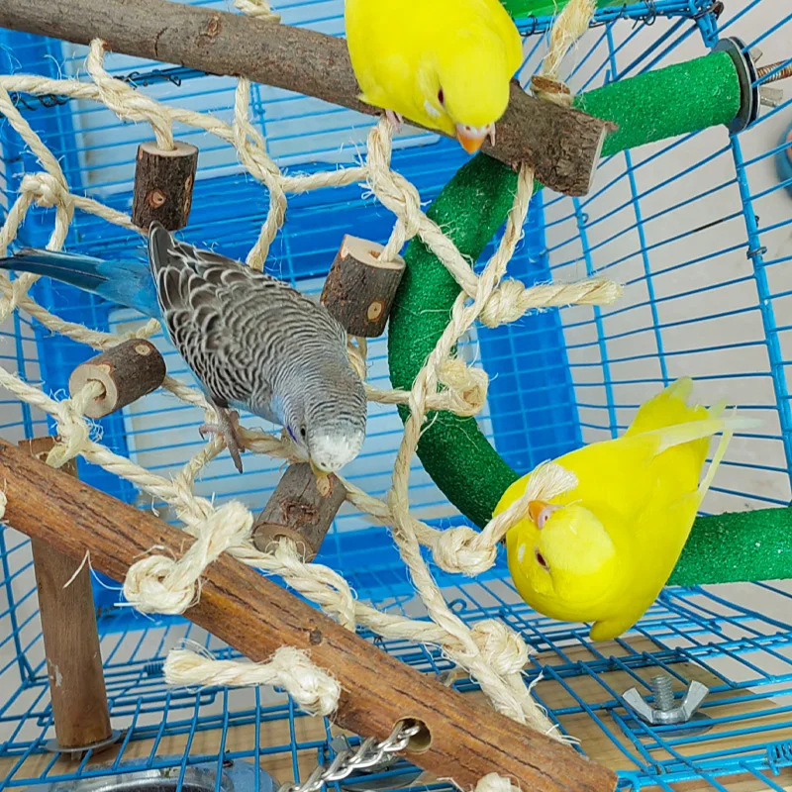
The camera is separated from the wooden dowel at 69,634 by 0.490m.
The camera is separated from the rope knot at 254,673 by 0.348m.
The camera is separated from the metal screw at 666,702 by 0.464m.
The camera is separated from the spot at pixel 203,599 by 0.364m.
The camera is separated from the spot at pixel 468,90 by 0.381m.
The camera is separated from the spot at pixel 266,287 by 0.476m.
